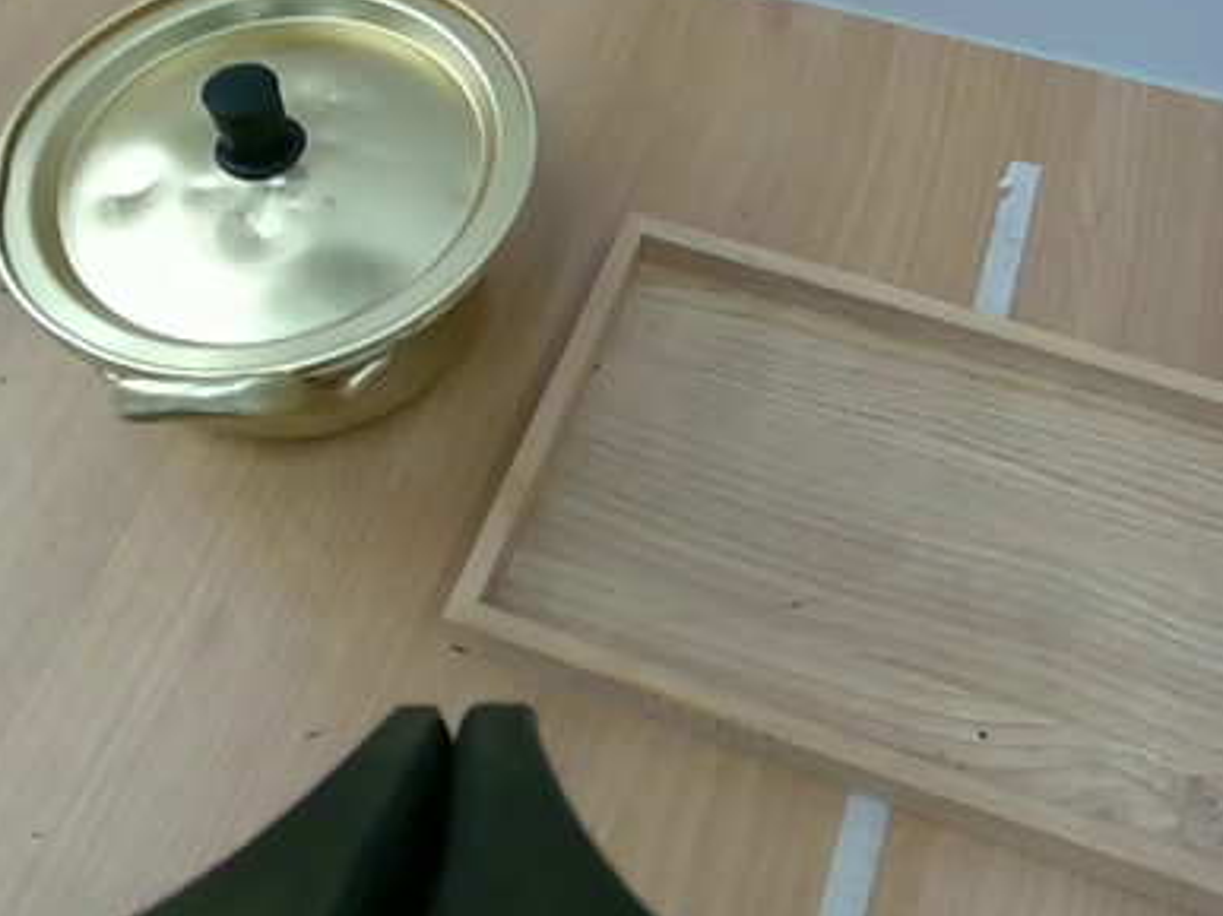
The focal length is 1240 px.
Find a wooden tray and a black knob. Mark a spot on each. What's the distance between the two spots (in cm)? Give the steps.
Wooden tray: at (1056, 591), depth ≈ 37.5 cm
Black knob: at (261, 144), depth ≈ 36.6 cm
Offset in the image plane ≈ 27.5 cm
Depth offset = 37.5 − 36.6 = 0.9 cm
Distance = √(offset in the image plane² + depth offset²) = √(27.5² + 0.9²) = 27.5 cm
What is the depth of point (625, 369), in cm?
41.7
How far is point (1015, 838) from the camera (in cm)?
33.7
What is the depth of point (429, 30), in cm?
40.7
